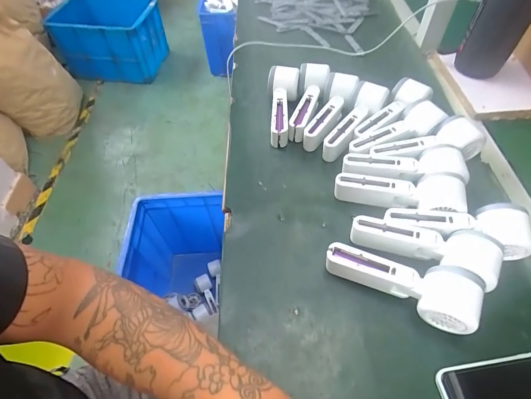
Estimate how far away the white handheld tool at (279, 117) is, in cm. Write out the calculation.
Opposite edges: (284, 66), (276, 148)
True size across the view ≈ 14.3 cm
Apparent size = √((284 - 276)² + (148 - 66)²) = 82 px
Focal length ≈ 310 px
Depth = focal length · true size / apparent size = 310 · 14.3 / 82 = 54.1 cm
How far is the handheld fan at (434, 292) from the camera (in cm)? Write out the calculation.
Opposite edges: (326, 269), (482, 302)
True size across the view ≈ 18.7 cm
Apparent size = √((482 - 326)² + (302 - 269)²) = 159 px
Depth = focal length · true size / apparent size = 310 · 18.7 / 159 = 36.5 cm
